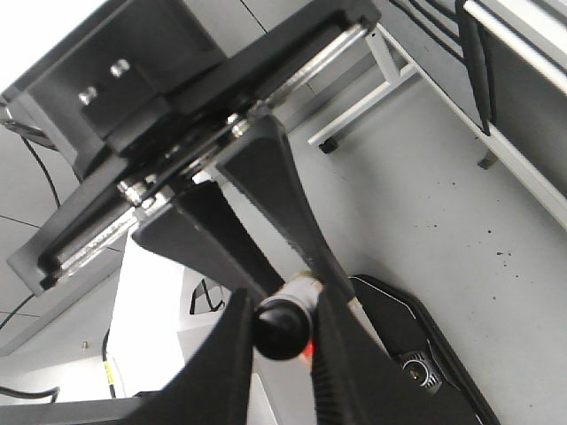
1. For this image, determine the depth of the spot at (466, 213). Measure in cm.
It's roughly 106.1 centimetres from the lens.
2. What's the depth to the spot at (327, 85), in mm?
1257 millimetres or so.
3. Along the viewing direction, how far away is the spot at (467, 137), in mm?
Somewhere near 1119 millimetres.
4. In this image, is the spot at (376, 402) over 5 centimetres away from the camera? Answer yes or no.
yes
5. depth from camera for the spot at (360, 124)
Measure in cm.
Maybe 127.8 centimetres.
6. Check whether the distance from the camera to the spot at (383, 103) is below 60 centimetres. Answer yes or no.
no
